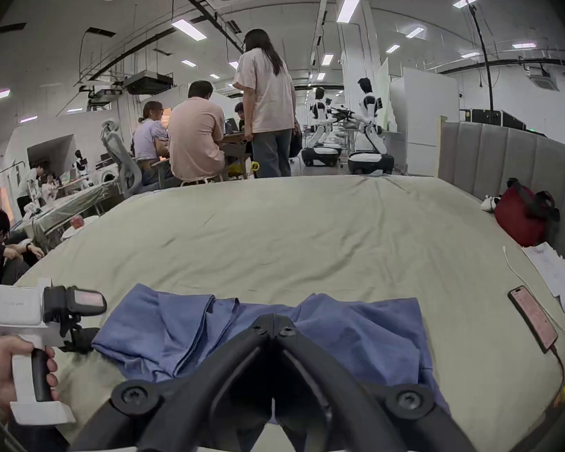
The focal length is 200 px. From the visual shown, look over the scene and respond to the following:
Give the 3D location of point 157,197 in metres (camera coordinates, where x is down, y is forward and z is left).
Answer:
(-0.157, 0.943, 0.686)

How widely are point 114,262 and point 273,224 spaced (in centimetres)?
46.0

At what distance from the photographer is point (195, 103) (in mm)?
1194

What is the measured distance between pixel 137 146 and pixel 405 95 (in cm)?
348.7

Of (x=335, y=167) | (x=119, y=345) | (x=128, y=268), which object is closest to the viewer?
(x=119, y=345)

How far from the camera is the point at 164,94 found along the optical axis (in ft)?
16.41

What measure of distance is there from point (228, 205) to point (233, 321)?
20.94 inches

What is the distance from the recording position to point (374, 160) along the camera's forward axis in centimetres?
258.9

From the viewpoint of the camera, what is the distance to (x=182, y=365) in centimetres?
16.1

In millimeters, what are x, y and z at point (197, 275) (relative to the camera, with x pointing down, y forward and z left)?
(97, 355, 166)

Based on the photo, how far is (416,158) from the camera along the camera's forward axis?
252.0 centimetres

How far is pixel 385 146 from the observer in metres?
2.61

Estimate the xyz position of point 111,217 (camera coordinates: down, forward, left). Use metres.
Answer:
(-0.050, 0.776, 0.890)

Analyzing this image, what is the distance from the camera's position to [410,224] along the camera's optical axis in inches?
18.73

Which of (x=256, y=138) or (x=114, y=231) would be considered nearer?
(x=114, y=231)

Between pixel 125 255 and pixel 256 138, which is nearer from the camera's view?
pixel 125 255

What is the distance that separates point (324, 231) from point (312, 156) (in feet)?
11.01

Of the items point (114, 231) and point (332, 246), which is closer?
point (332, 246)

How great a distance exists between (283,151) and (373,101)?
1899mm

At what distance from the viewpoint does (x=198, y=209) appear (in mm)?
693

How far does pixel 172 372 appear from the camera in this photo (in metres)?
0.15

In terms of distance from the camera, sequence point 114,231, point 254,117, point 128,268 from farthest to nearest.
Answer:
1. point 254,117
2. point 114,231
3. point 128,268

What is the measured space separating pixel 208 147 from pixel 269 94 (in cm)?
56.6
